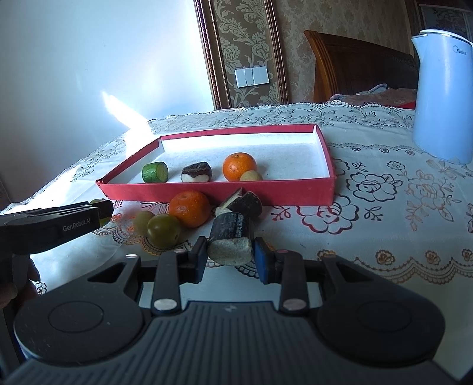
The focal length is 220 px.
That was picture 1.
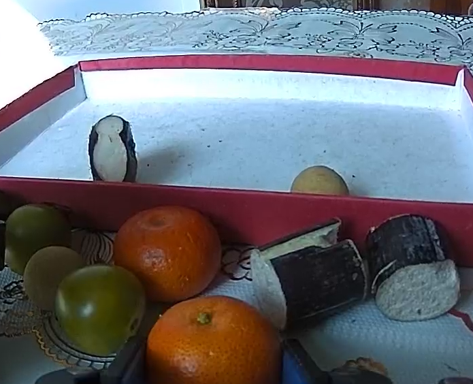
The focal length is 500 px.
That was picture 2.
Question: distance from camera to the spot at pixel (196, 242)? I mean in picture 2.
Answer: 19.6 cm

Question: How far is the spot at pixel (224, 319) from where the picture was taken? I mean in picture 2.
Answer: 12.9 cm

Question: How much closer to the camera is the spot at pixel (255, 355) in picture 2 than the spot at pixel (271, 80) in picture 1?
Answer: 88.4 cm

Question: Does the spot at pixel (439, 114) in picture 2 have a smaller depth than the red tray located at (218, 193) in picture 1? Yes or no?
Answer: no

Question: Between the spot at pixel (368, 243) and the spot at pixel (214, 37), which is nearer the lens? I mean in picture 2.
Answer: the spot at pixel (368, 243)

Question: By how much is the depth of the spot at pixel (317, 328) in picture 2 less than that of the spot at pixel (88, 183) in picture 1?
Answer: 20.3 cm

